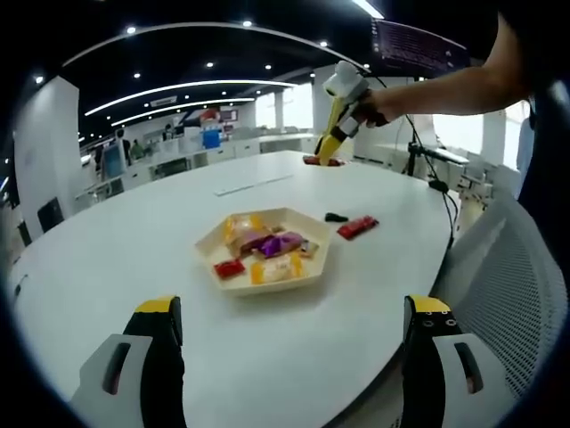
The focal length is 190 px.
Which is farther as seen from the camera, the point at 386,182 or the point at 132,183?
the point at 132,183

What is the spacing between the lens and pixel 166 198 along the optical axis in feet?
1.91

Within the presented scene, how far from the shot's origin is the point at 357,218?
40.1 cm

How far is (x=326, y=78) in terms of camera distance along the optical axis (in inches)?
140.58

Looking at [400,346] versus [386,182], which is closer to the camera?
[400,346]

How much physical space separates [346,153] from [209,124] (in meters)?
4.07

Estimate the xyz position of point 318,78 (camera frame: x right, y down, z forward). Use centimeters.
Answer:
(67.1, -346.0, 374.7)

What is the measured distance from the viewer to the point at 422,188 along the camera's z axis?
23.32 inches

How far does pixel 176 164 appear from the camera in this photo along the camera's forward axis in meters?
2.83

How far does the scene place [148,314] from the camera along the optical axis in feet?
0.23

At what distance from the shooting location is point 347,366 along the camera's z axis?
135mm

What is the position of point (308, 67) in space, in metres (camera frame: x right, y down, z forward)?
(0.458, -4.029, 3.863)

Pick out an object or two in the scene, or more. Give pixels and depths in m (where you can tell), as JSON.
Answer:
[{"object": "grey mesh chair", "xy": [507, 285]}, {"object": "tray", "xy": [264, 289], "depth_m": 0.211}, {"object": "red snack packet", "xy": [357, 226], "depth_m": 0.346}]

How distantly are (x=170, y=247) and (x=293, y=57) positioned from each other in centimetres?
491.5

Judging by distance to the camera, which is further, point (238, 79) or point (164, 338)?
point (238, 79)

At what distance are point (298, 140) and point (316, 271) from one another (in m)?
3.18

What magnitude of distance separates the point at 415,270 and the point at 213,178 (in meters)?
0.79

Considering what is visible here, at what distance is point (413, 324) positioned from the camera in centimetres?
7.0
